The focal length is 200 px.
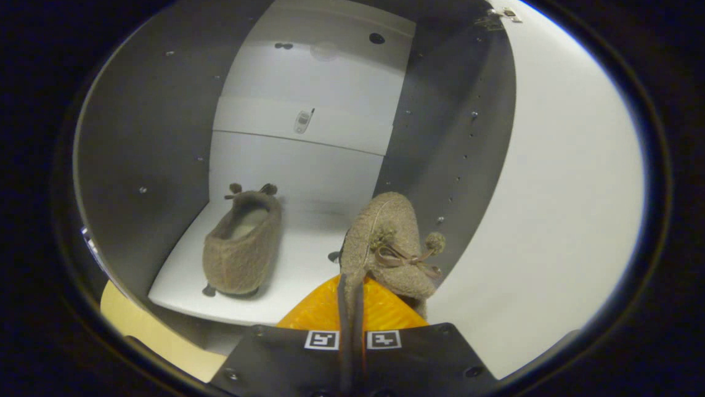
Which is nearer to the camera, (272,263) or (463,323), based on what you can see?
(463,323)

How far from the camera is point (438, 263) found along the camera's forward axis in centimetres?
23.0

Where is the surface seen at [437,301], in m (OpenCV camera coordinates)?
(0.105, 0.148, 0.205)

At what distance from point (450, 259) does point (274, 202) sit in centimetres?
24.5

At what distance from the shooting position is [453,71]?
21.9cm

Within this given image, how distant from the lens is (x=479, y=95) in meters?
0.181

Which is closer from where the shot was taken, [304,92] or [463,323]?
[463,323]

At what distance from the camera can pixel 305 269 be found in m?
0.237

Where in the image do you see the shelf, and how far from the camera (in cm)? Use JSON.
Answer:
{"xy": [309, 247], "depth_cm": 28.8}

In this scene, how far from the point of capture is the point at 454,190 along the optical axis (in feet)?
0.749

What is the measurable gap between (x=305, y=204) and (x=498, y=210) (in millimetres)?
344

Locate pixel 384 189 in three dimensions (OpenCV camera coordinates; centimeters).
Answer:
(6.5, -2.0, 40.1)

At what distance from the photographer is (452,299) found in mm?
185

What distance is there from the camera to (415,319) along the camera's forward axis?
8.3 cm

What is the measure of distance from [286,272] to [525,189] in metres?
0.274

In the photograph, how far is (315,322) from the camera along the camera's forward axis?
0.266 feet

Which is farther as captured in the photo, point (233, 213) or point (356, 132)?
point (356, 132)

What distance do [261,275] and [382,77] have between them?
0.444 metres
